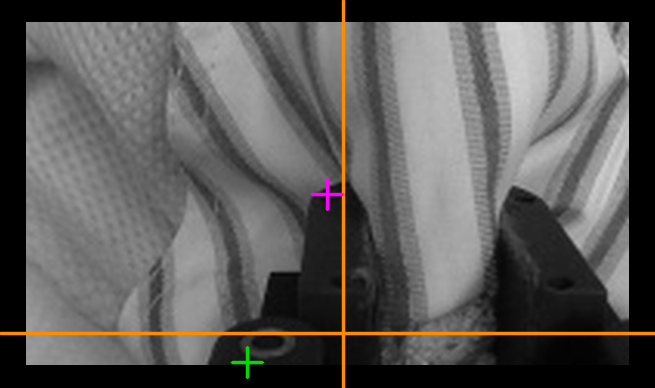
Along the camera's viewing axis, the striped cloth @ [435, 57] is 85 mm out.
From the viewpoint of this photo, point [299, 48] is 98 mm away.
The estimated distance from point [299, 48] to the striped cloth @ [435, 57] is 22 mm.
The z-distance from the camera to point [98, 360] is 126 mm.
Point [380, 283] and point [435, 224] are 11 mm apart.
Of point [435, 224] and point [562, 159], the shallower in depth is point [435, 224].
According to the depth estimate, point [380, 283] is 88 mm from the camera.
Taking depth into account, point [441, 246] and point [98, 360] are 73 mm apart.
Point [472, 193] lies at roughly 87 mm from the camera.
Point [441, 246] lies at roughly 87 mm from the camera.
